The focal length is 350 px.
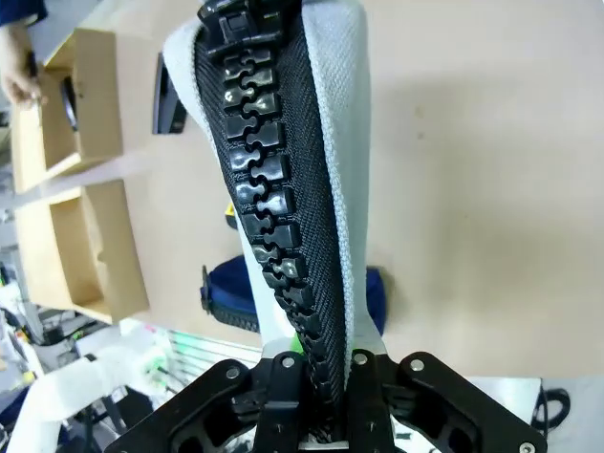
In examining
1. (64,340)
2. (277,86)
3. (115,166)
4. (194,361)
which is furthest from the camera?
(64,340)

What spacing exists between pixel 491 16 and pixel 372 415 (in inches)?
13.68

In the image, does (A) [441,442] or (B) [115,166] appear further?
(B) [115,166]

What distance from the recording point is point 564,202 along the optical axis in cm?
26.2

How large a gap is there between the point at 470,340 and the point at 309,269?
327mm

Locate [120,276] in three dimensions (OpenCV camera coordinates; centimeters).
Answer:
(-30.9, 8.4, 53.5)

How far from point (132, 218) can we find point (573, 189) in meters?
0.635

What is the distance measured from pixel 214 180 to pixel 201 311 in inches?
8.30

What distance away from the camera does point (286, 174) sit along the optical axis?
0.263ft

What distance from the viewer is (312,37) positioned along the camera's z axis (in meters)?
0.079

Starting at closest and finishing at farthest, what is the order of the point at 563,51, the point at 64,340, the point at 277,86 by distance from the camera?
the point at 277,86 < the point at 563,51 < the point at 64,340

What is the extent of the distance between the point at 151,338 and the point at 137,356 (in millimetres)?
68

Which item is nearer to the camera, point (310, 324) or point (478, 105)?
point (310, 324)

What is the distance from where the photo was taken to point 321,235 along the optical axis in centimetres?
8.5

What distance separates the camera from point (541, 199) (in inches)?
10.79

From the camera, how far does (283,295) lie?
0.091 metres

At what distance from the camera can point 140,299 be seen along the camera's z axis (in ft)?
1.850

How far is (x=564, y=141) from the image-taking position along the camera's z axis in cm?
25.1

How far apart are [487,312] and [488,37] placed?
0.904ft

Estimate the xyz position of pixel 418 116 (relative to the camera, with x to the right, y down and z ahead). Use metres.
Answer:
(0.113, -0.108, 0.316)

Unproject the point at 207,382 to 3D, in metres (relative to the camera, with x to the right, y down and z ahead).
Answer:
(-0.030, 0.050, 0.101)

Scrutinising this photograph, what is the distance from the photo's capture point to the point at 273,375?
100 mm

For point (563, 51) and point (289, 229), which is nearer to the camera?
point (289, 229)
